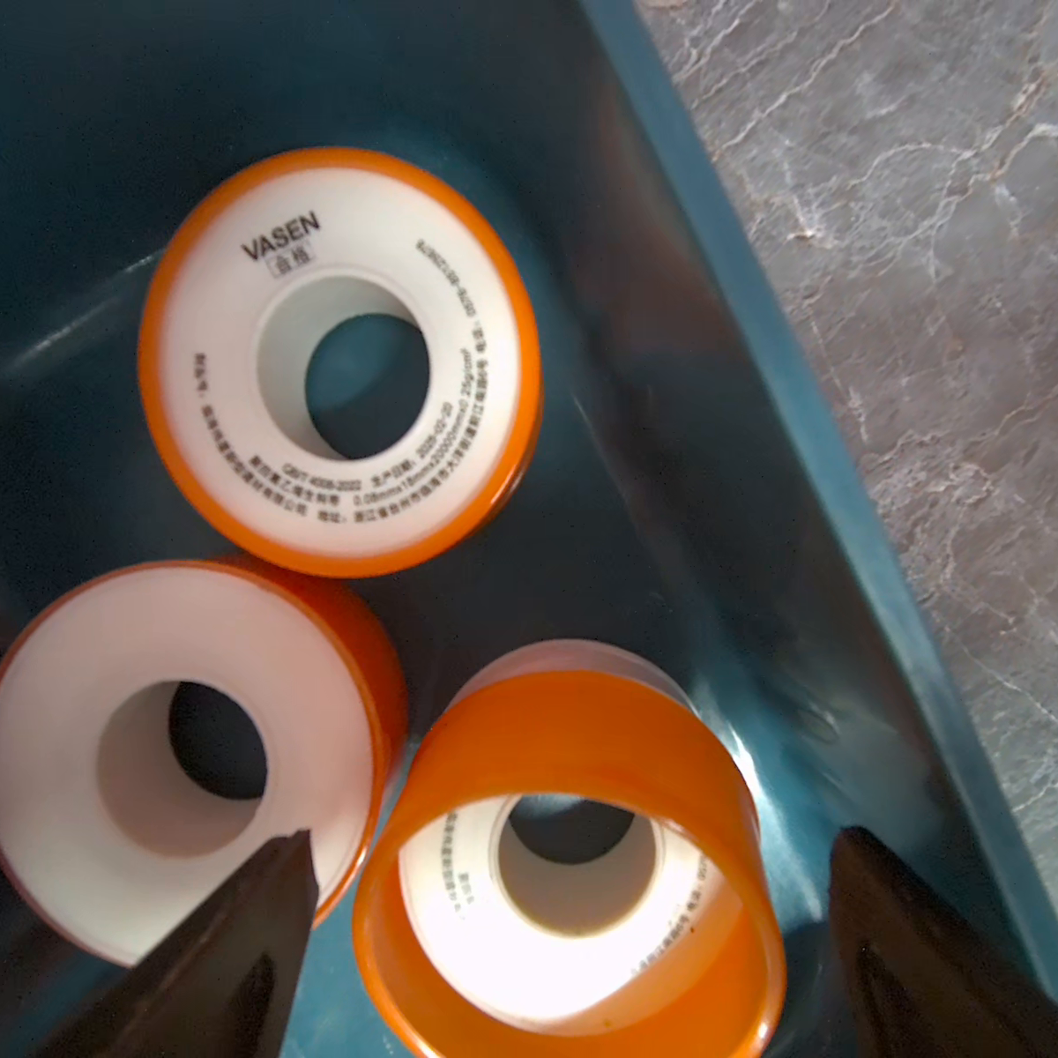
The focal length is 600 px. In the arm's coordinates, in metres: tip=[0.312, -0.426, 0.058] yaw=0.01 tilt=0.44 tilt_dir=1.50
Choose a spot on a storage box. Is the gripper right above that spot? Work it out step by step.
Storage box: at (734, 367)
Where the gripper would land: (560, 755)
Error right in the image ≈ 0.021 m
Error up in the image ≈ 0.069 m
Image right, in the arm's axes = (cos(yaw), sin(yaw)) = (cos(0.01), sin(0.01)) = (1.000, 0.010)
Image up, in the arm's axes = (-sin(yaw), cos(yaw)) = (-0.010, 1.000)
Move = error right × image right + error up × image up = 0.021 × (1.000, 0.010) + 0.069 × (-0.010, 1.000) = (0.020, 0.069) m
New position = tip + move = (0.312, -0.426) + (0.020, 0.069) = (0.332, -0.357) m
Distance to move = √(0.020² + 0.069²) = 0.072 m
Lined up (within 0.02 m)? 0.072 ≥ 0.02, so no
